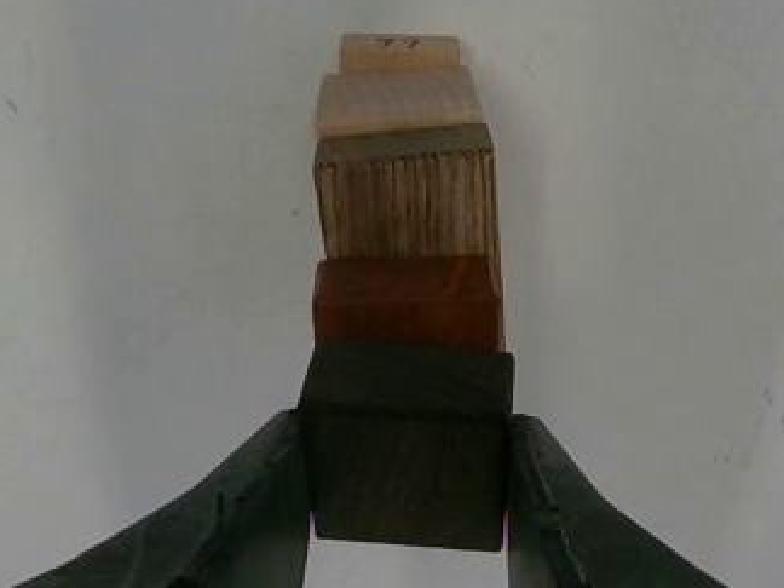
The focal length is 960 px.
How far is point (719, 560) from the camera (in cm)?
28.3
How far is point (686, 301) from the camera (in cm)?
23.8
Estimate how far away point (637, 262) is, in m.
0.232
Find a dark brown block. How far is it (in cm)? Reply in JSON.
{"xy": [405, 424], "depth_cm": 13.5}
